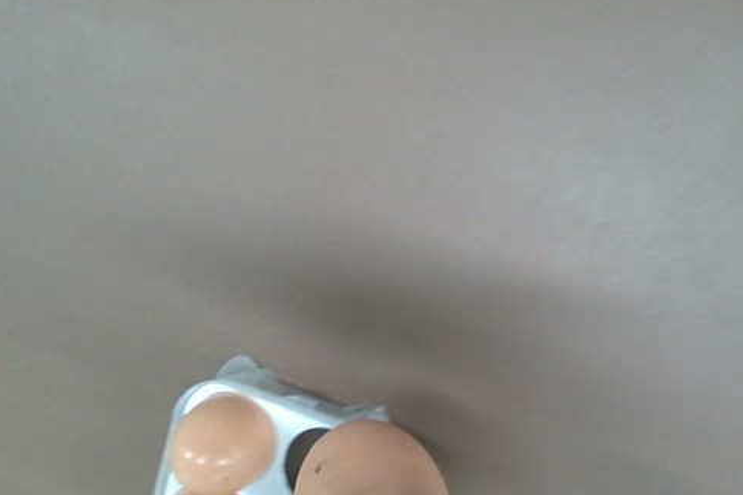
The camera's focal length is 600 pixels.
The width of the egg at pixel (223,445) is 4.4 cm.
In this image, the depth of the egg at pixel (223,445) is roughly 24.6 cm.
